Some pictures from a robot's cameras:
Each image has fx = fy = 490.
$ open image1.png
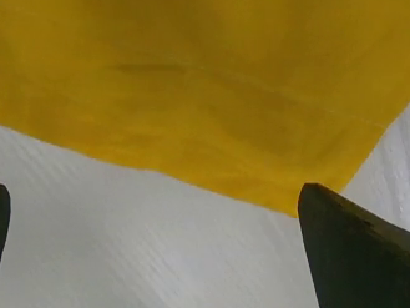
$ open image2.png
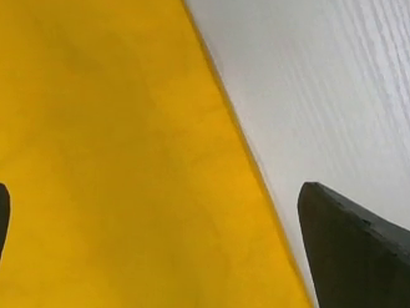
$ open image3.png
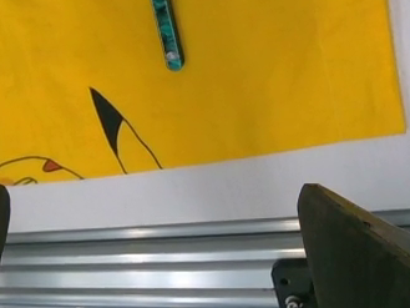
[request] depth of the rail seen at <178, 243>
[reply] Approximately 433 mm
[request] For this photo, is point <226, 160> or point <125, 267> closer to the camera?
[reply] Point <226, 160>
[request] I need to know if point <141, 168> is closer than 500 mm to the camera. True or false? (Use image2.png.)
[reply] True
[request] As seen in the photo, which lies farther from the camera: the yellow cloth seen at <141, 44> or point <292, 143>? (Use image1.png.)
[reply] Point <292, 143>
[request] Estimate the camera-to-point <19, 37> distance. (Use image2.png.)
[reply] Approximately 323 mm
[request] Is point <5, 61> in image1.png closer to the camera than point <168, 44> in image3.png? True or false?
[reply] True
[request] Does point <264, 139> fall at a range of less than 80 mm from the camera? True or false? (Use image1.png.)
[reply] False
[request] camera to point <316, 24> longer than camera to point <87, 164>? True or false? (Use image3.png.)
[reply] False
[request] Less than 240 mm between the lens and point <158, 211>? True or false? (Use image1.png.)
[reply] True
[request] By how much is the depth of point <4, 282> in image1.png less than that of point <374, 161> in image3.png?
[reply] 128 mm
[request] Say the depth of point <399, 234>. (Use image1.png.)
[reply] Approximately 106 mm
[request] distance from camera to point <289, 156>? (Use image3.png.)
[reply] Approximately 363 mm
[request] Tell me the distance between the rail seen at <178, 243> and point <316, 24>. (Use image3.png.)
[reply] Approximately 222 mm
